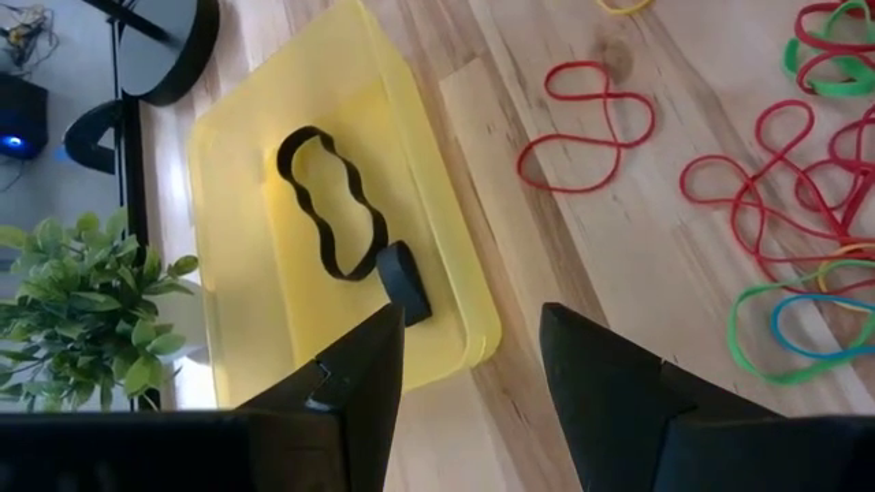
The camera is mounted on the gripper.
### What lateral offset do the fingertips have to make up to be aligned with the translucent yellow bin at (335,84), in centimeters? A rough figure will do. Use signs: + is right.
-9

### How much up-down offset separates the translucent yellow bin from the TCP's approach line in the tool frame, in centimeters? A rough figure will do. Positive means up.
+6

